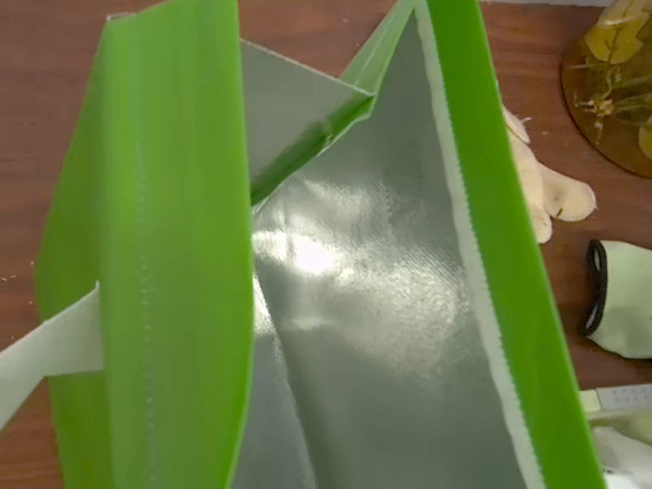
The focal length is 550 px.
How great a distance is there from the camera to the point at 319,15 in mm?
490

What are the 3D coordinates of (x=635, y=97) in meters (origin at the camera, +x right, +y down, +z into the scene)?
(0.233, -0.109, 0.512)

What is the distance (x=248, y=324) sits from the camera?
3.97 inches

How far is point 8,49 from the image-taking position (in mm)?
375

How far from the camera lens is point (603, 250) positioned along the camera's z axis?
48.3 centimetres

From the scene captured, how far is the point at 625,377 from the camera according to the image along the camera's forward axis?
47.8 cm

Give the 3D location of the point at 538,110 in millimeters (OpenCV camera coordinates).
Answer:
(173, -107, 537)

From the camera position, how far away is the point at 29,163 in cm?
35.4

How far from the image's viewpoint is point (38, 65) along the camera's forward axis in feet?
1.247

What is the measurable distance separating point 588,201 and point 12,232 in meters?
0.444

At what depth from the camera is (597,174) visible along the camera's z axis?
0.537 meters

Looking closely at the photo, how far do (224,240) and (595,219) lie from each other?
470 mm

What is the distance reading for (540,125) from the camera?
1.742ft

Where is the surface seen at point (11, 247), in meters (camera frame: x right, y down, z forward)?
(-0.210, 0.002, 0.332)
